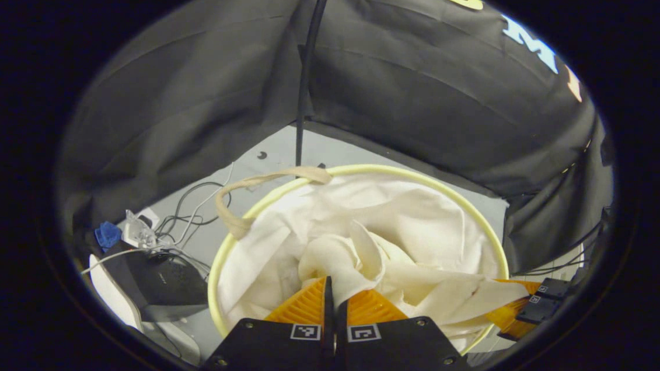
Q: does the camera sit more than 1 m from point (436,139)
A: no
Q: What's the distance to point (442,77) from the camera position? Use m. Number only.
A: 0.522
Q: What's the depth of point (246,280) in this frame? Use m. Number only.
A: 0.163
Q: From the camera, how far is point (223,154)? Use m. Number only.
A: 0.838
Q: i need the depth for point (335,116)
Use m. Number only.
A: 0.933
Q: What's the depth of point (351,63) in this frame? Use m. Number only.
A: 0.633
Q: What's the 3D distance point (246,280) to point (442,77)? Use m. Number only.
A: 0.889
